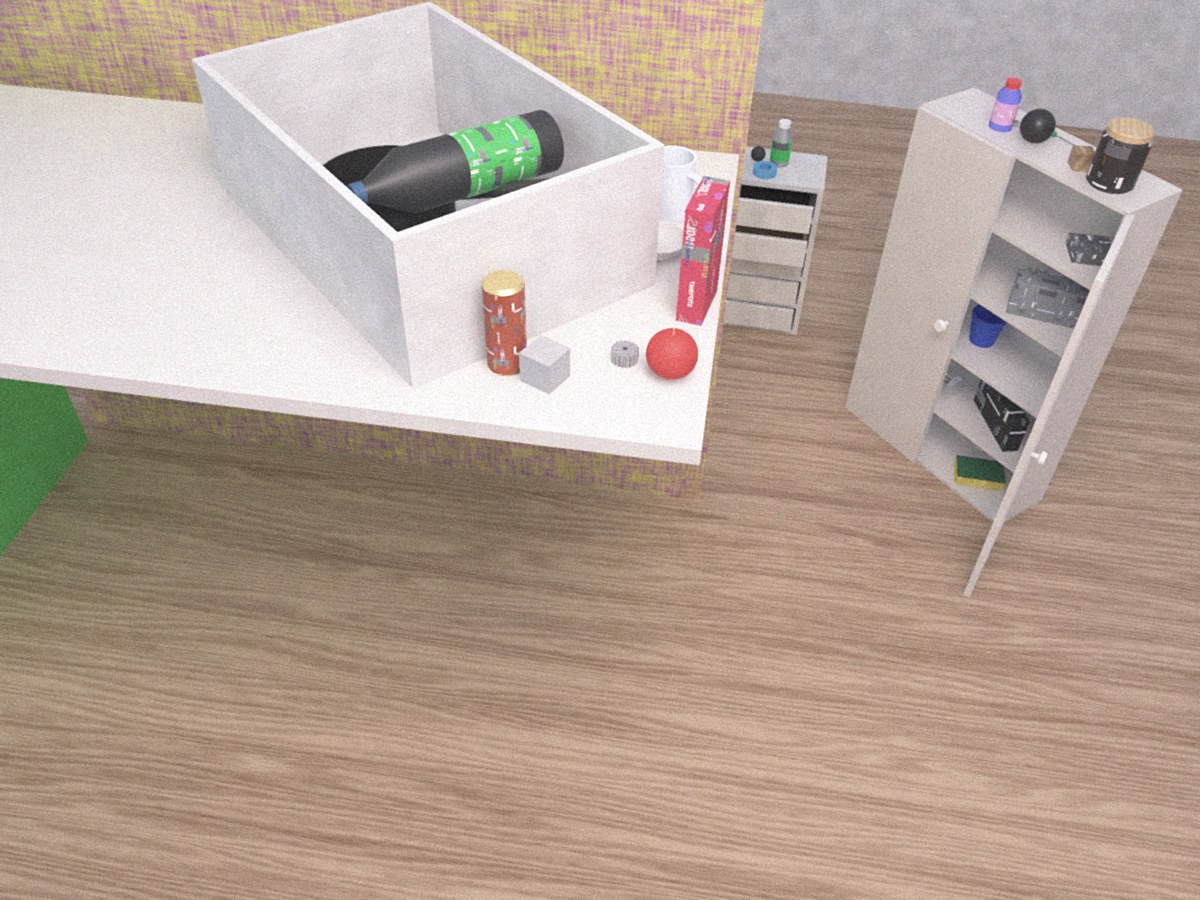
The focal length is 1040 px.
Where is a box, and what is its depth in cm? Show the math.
Position in the image: (702, 249)
Opposite edges: (692, 323), (710, 177)
Apparent span = sqrt((710 - 692)**2 + (323 - 177)**2) = 147 px
Real span ~ 19.6 cm
Depth = focal length * real span / apparent span = 1040 * 19.6 / 147 = 138.7 cm
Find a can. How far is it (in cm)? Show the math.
Position in the image: (504, 320)
Opposite edges: (502, 270), (507, 375)
Apparent span = sqrt((507 - 502)**2 + (375 - 270)**2) = 105 px
Real span ~ 13.7 cm
Depth = focal length * real span / apparent span = 1040 * 13.7 / 105 = 135.7 cm
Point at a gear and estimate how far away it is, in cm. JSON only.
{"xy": [624, 354], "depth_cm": 135.4}
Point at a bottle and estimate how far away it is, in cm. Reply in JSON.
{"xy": [464, 163], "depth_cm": 137.9}
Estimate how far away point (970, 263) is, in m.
2.217
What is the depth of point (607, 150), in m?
1.438
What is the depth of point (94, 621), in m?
2.207
